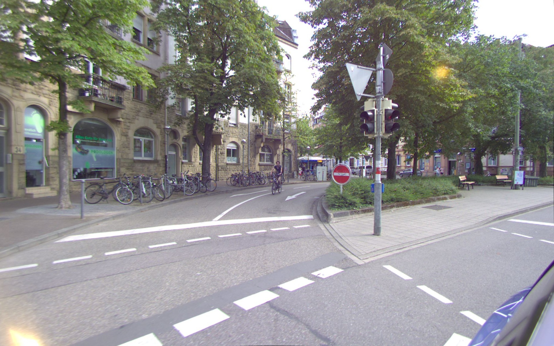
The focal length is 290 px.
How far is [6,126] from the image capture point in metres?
10.8

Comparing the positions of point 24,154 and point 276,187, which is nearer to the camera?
point 24,154

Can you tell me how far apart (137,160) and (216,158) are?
29.0 ft

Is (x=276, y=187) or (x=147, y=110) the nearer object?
(x=276, y=187)

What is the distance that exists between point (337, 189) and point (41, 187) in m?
12.1

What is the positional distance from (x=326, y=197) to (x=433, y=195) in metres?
5.83

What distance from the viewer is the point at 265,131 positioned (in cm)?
3049

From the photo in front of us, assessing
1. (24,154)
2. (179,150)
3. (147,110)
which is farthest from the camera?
(179,150)

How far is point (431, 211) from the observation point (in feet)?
30.9

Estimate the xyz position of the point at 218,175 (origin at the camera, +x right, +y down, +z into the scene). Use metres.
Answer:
(-5.01, 0.49, 26.14)

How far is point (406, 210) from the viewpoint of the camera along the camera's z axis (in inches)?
378

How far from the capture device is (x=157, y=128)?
64.3 feet

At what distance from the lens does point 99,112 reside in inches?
599

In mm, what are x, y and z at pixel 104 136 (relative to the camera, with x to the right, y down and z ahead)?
(-10078, -1891, 17055)

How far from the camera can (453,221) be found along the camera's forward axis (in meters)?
8.06

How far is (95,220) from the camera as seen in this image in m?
7.48

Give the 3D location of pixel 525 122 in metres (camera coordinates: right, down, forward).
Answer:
(19.38, -3.48, 22.03)

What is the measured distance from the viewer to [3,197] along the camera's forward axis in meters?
10.6

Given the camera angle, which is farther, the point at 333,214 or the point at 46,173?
the point at 46,173

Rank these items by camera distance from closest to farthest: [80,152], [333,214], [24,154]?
1. [333,214]
2. [24,154]
3. [80,152]

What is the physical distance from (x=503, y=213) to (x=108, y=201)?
13.6m

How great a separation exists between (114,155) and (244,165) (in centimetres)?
1403

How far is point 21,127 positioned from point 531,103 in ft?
100.0
